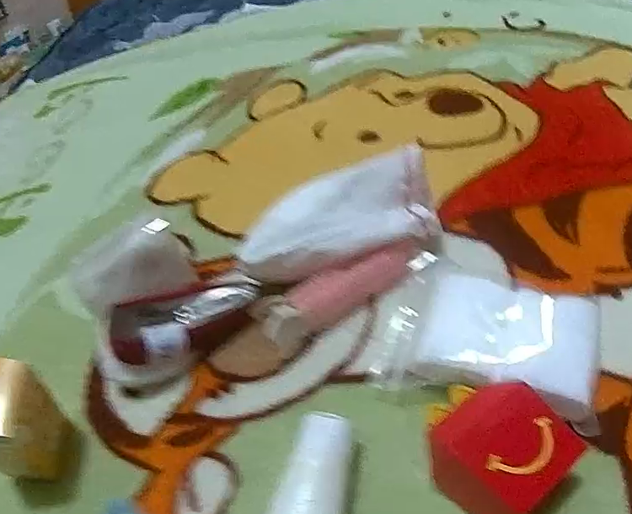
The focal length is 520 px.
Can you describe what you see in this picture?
I see several small items, including white packets, a pink tube-like object, a white cylinder and a red box, lying on a green cloth printed with cartoon characters.
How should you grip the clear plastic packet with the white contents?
Gently, without tearing the plastic.
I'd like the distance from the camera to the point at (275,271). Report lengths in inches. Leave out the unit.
12.3
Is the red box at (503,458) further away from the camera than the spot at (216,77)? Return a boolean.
false
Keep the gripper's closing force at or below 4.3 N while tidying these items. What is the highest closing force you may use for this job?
The highest closing force I may use is 4.3 N.
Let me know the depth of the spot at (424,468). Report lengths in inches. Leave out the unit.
9.2
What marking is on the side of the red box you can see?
It has a yellow curved smile on it.
